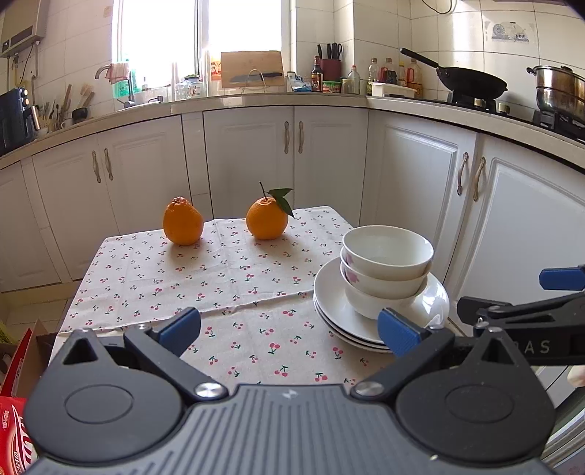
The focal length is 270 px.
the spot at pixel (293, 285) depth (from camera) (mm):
420
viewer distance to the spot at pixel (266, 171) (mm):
1179
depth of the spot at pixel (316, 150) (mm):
1190
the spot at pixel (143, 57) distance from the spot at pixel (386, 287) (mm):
1753
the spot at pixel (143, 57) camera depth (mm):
1157
